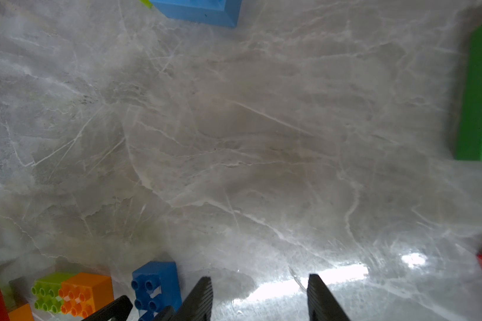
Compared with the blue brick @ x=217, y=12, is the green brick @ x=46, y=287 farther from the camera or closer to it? farther
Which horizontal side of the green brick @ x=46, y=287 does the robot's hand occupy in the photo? right
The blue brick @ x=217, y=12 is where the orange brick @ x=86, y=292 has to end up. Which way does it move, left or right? right
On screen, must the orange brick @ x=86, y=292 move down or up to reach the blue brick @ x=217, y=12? up
